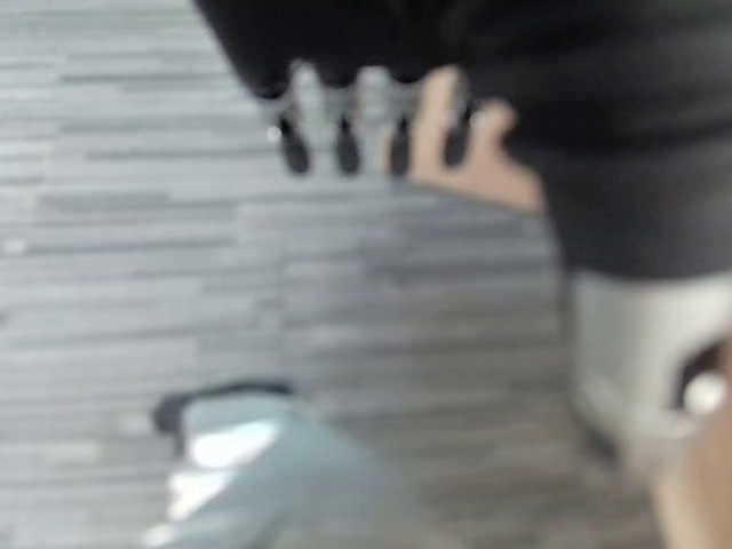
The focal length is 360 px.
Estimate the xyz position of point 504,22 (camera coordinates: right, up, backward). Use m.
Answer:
(0.022, 0.047, -0.062)

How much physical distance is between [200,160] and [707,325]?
700 millimetres

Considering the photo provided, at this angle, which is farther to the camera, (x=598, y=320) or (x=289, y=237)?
(x=289, y=237)

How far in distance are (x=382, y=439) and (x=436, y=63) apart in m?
0.485

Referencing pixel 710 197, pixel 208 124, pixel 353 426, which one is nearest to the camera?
pixel 710 197

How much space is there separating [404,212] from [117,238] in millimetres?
453

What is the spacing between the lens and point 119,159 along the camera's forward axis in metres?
0.609

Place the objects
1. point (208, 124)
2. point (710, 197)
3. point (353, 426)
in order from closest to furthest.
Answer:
point (710, 197)
point (353, 426)
point (208, 124)

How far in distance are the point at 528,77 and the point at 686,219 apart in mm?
42

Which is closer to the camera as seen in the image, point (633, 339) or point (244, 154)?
point (633, 339)

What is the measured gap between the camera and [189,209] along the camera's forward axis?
22.90 inches

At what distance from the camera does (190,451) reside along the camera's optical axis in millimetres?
468

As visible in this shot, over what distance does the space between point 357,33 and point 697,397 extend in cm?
16.0

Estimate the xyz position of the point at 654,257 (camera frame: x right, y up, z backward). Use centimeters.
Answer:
(6.0, 0.8, -7.7)

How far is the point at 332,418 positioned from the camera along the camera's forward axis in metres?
0.489

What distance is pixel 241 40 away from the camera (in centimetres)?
7.7

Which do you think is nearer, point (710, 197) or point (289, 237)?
point (710, 197)

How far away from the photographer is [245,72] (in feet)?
0.277

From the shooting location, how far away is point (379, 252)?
1.904 ft

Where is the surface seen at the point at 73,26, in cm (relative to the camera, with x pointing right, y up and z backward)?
(-62.1, 55.6, -73.0)

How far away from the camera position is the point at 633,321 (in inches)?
3.46

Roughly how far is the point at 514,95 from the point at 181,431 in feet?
1.741

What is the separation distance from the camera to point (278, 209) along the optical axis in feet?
1.947
